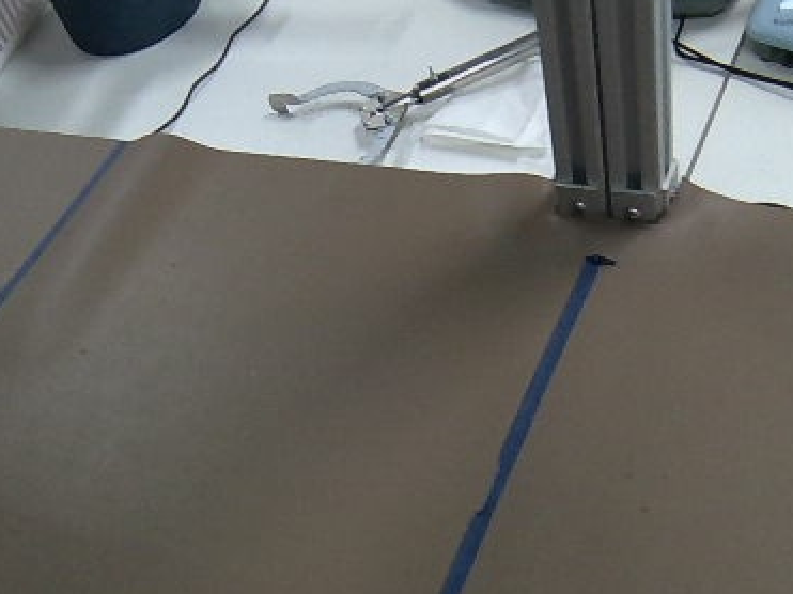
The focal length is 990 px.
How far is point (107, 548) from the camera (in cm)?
54.6
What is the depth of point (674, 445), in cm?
49.3
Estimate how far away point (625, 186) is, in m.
0.565
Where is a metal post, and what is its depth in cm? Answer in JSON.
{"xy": [603, 5], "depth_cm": 48.0}
